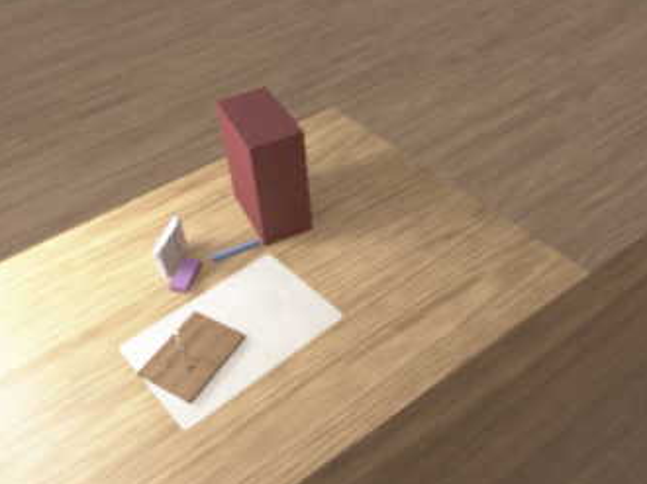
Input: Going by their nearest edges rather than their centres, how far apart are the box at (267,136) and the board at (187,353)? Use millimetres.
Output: 193 mm.
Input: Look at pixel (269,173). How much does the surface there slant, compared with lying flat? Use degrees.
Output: 90°.
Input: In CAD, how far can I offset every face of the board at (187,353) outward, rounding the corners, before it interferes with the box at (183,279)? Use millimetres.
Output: 49 mm.
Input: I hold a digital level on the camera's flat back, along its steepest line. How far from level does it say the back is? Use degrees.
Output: 46°.
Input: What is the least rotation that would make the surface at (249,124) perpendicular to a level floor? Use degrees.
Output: 90°.
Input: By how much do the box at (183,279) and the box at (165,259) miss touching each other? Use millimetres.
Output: 17 mm.
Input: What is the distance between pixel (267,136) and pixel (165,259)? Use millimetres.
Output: 289 mm.
